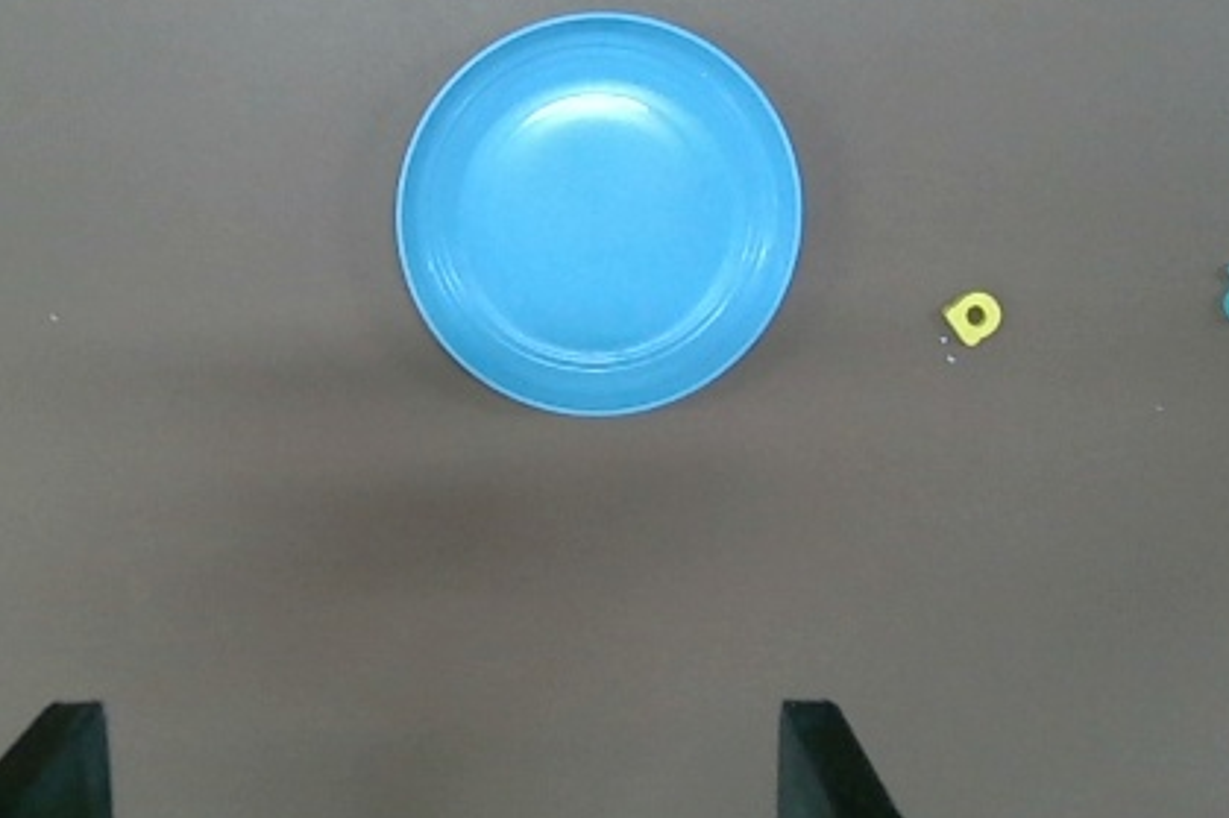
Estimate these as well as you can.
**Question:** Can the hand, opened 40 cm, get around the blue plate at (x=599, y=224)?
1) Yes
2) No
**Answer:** 1

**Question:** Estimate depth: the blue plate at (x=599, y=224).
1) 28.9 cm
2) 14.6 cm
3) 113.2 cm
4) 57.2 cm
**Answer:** 4

